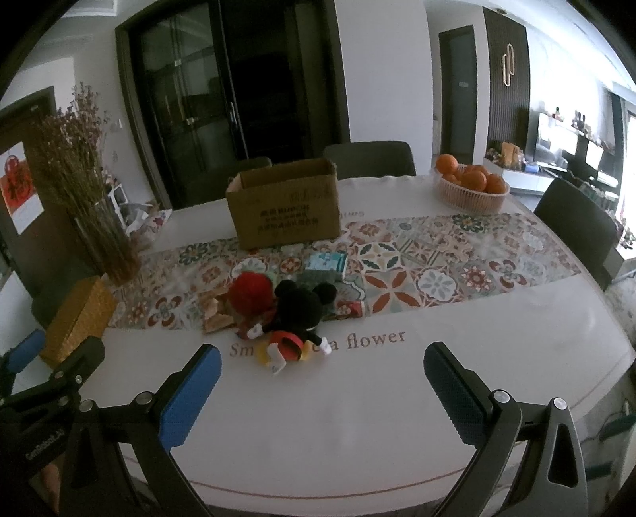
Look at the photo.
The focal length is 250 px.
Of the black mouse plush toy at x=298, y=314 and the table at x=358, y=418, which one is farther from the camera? black mouse plush toy
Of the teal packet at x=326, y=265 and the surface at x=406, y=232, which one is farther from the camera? surface at x=406, y=232
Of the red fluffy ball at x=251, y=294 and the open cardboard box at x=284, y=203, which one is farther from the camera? open cardboard box
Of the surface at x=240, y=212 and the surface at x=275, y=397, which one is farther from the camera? surface at x=240, y=212
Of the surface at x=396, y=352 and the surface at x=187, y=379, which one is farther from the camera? surface at x=396, y=352
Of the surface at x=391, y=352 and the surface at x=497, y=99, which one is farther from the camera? surface at x=497, y=99
